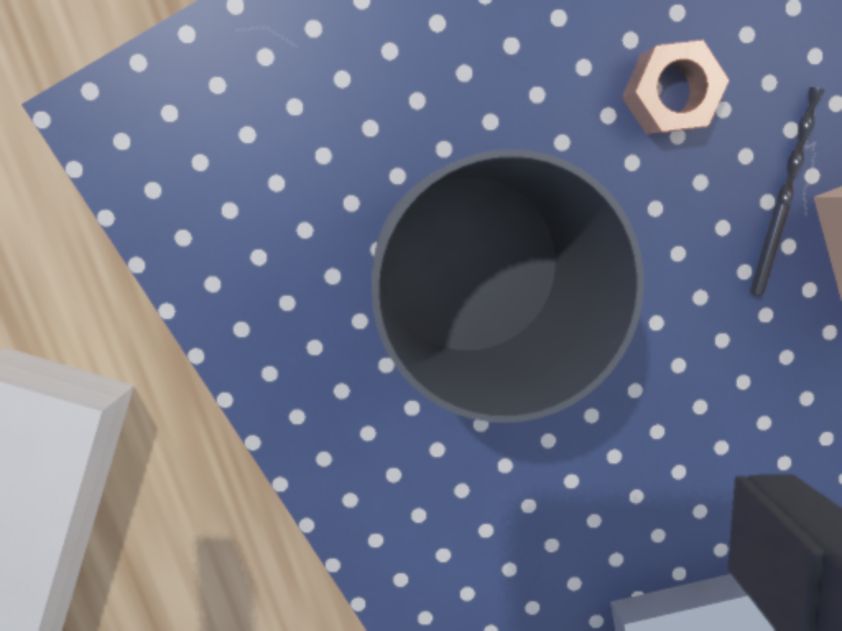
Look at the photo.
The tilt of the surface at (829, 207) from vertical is 0 degrees.
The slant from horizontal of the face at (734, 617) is 0 degrees.
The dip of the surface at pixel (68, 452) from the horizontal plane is 0 degrees.
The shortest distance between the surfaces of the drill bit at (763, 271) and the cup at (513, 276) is 5.1cm.
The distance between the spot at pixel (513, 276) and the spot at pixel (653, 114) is 5.0cm.
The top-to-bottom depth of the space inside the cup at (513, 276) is 5.1cm.
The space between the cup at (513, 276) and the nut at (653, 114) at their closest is 3.2cm.
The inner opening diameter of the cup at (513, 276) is 4.7cm.
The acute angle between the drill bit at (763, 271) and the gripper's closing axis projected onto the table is 76 degrees.
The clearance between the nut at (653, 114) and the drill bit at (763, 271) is 2.5cm.
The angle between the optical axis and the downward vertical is 10 degrees.
